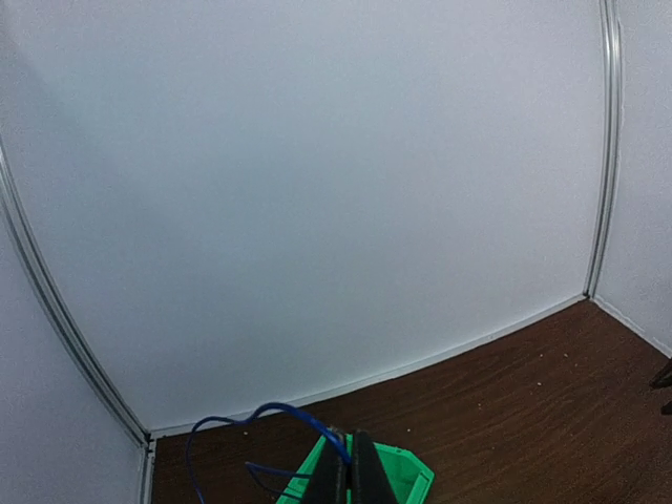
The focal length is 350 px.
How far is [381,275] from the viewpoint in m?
0.631

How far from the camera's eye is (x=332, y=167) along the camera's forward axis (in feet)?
1.741

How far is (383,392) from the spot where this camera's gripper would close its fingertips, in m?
0.618

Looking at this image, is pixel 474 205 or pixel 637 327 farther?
pixel 637 327

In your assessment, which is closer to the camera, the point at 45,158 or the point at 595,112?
the point at 45,158

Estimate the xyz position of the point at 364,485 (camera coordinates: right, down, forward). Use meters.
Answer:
(0.004, 0.047, 0.064)

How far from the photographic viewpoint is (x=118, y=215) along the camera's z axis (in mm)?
463

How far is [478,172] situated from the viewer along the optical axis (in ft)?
1.975

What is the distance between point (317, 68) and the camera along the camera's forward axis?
0.463 meters

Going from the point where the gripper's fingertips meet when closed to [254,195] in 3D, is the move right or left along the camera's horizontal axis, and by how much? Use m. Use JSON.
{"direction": "left", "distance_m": 0.137}

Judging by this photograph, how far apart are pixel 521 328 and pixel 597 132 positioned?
0.507 metres

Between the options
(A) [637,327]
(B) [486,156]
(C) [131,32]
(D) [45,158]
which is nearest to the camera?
(C) [131,32]

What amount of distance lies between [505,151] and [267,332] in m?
0.555

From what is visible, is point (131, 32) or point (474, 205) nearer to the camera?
point (131, 32)

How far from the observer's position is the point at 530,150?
61.4 cm

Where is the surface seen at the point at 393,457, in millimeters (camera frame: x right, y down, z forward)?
(72, 288, 467)

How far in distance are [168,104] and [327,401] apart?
1.964 ft

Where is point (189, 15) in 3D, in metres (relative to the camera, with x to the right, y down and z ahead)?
(-0.217, -0.347, 0.379)

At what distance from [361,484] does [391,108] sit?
1.770 feet

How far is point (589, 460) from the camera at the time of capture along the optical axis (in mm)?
429

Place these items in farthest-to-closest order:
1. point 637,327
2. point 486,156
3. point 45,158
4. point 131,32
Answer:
point 637,327 → point 486,156 → point 45,158 → point 131,32

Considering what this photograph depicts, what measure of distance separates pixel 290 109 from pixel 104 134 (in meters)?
0.282

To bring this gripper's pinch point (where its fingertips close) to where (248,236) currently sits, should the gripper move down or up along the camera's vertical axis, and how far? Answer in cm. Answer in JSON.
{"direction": "up", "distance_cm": 9.4}

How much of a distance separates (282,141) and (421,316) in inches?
16.87

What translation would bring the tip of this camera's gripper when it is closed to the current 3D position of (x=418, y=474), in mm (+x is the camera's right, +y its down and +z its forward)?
(110, 265, 367)

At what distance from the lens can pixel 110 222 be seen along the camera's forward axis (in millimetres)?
463

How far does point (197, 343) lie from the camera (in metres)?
0.586
